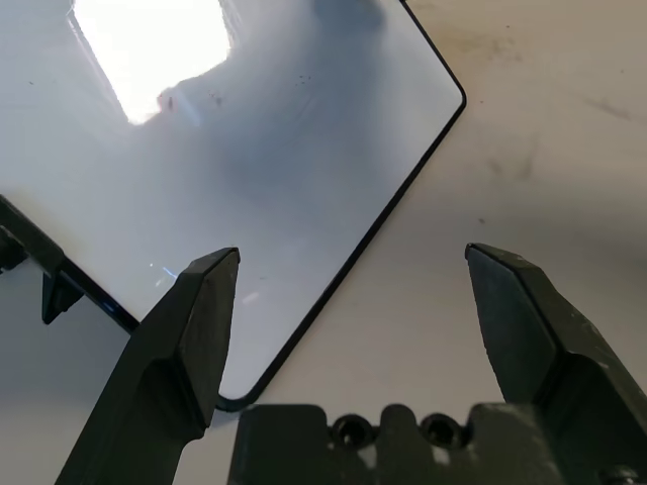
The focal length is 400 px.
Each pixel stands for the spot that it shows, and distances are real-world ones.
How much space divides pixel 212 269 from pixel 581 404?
3.31 inches

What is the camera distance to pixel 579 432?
0.073 m

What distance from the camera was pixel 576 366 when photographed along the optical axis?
0.073m

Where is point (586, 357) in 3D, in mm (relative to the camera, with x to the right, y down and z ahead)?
(47, 20, 71)

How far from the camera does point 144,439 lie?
7.1 centimetres

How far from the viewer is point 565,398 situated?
0.076 metres

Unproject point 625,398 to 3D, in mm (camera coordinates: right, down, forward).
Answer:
(48, 25, 65)

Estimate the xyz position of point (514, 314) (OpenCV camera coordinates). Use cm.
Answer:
(4.3, 1.6, 9.1)

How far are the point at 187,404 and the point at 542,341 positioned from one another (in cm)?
7.3

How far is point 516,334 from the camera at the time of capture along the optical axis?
8.9 centimetres

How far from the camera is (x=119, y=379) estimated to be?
0.230 ft

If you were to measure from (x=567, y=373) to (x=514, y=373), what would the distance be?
0.015 metres

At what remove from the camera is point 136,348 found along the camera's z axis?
0.249 feet

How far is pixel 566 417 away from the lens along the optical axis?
3.01 inches

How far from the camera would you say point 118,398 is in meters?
0.067
